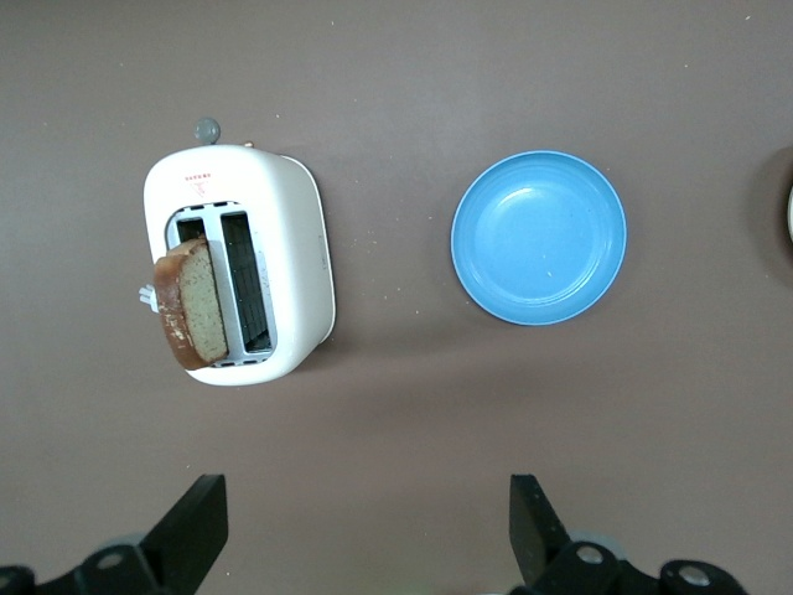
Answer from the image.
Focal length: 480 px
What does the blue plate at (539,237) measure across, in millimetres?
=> approximately 199 millimetres
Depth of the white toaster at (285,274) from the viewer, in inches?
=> approximately 17.2 inches
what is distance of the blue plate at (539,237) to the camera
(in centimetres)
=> approximately 56.5 centimetres
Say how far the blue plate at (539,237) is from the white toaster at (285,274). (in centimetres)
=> approximately 30.2 centimetres
